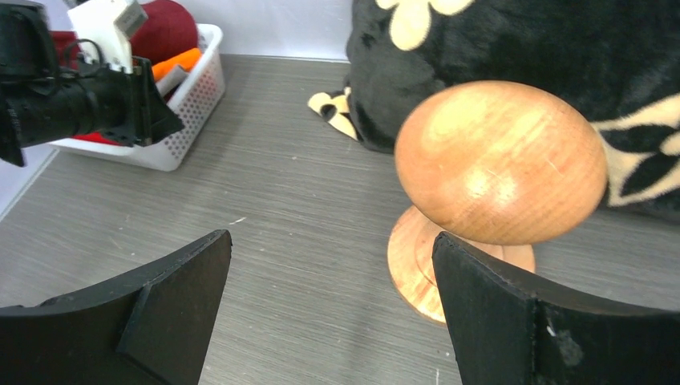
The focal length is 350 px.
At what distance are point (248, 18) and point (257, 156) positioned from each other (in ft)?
0.899

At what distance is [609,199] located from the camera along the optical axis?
34.5cm

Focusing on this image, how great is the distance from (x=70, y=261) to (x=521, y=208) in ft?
1.961

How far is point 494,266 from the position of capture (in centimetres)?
10.1

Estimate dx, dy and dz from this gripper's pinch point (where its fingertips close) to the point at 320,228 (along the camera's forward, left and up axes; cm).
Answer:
(30.6, 1.7, -2.4)

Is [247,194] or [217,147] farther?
[217,147]

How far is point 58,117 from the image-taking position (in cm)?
31.3

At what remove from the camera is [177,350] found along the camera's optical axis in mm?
101

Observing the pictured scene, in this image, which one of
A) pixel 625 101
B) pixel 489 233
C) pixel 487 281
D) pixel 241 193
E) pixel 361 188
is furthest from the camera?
pixel 241 193

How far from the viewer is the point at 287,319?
1.324ft

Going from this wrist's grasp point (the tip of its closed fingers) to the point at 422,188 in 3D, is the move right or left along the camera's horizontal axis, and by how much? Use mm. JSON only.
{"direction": "right", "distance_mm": 55}

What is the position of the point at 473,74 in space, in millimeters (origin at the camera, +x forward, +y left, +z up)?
(320, -128, 114)

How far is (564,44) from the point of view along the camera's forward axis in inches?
10.72

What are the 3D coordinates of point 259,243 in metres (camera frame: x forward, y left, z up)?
(0.462, 0.101, -0.062)

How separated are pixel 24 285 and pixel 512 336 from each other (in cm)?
66.1

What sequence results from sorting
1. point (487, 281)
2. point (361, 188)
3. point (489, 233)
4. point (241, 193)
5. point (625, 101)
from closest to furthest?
point (487, 281)
point (489, 233)
point (625, 101)
point (361, 188)
point (241, 193)

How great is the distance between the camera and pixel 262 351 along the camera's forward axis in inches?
15.40

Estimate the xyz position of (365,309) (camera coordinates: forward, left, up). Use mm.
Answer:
(393, -34, -127)

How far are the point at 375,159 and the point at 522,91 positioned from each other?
0.283 m

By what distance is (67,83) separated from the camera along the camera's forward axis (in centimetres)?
32.8

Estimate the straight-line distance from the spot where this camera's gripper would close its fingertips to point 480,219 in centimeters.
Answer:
9.2

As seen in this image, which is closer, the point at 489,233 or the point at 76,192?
the point at 489,233

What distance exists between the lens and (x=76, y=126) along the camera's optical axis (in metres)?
0.332

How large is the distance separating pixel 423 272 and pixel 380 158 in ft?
0.596

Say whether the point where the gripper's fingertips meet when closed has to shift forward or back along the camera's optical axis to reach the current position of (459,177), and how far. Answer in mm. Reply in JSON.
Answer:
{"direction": "forward", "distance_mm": 45}

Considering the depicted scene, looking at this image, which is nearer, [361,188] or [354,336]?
[354,336]

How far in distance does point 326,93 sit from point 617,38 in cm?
36.3
